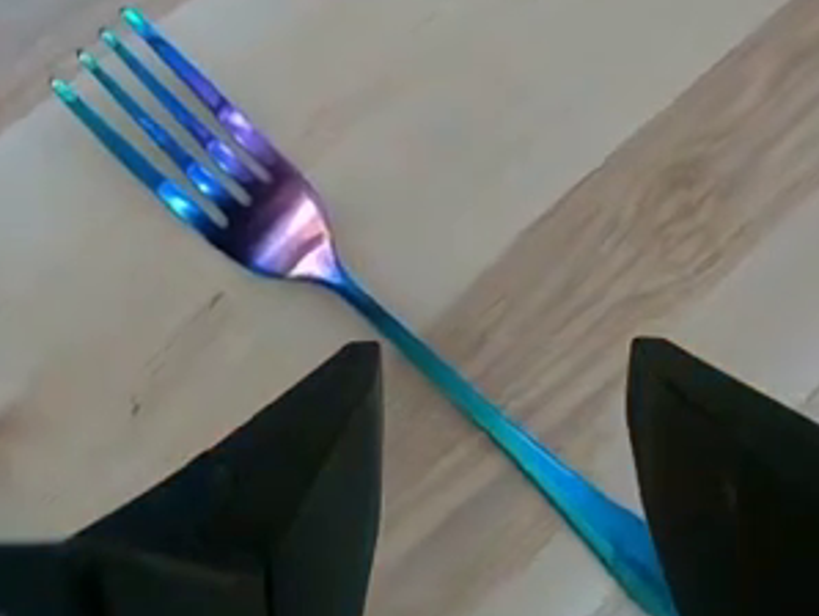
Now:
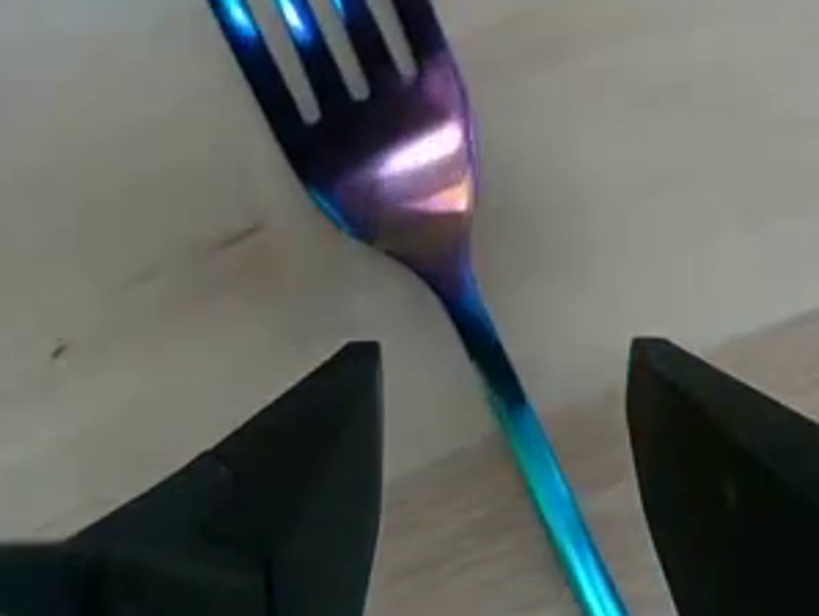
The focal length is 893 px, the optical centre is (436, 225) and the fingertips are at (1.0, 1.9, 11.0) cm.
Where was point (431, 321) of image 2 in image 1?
[334, 304]
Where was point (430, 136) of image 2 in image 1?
[296, 206]
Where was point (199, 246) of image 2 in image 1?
[192, 316]
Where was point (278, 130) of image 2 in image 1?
[209, 237]
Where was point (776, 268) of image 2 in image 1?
[511, 199]
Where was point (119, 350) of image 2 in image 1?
[169, 394]
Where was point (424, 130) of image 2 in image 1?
[291, 204]
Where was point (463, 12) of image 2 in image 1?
[282, 132]
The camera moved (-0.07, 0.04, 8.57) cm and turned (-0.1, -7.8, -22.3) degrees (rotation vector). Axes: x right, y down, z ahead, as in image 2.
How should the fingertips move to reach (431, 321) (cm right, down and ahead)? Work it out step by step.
In image 1: (334, 304)
Lens distortion: small
With the camera's turn undone = (334, 304) rotated by (0.1, 7.8, 22.3) degrees = (431, 281)
Disparity in y = 281 - 321 = -40 px
Pixels from centre = 281 - 225 = 56 px
Depth = (focal length × move down - pixels from centre × move ahead) / disparity = (893 × 0.04 - 56 × 8.57) / (-40) = (35.72 - 479.92) / (-40) = -444.2 / (-40) = 11.1 cm
Right of the camera = (x - centre x) × depth / focal length = (431 - 436) × 11.1 / 893 = -0.1 cm
Down from the camera = (y - centre y) × depth / focal length = (321 - 225) × 11.1 / 893 = 1.2 cm
From the fingertips = (right, down, depth) - fingertips = (-0.1, 1.2, 11.1) - (1.0, 1.9, 11.0) = (-1.1, -0.7, 0.1) cm
Would the fingertips close on that exact spot? yes
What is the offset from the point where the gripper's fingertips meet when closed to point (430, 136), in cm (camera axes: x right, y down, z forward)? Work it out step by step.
In image 1: (296, 206)
Lens distortion: small
With the camera's turn undone = (296, 206) rotated by (0.1, 7.8, 22.3) degrees = (433, 177)
Disparity in y = 177 - 136 = 41 px
Pixels from centre = 177 - 225 = -48 px
Depth = (focal length × move down - pixels from centre × move ahead) / disparity = (893 × 0.04 - (-48) × 8.57) / 41 = (35.72 - (-411.36)) / 41 = 447.08 / 41 = 10.9 cm
Right of the camera = (x - centre x) × depth / focal length = (430 - 436) × 10.9 / 893 = -0.1 cm
Down from the camera = (y - centre y) × depth / focal length = (136 - 225) × 10.9 / 893 = -1.1 cm
From the fingertips = (right, down, depth) - fingertips = (-0.1, -1.1, 10.9) - (1.0, 1.9, 11.0) = (-1.1, -3.0, -0.1) cm
Would the fingertips close on that exact spot? no
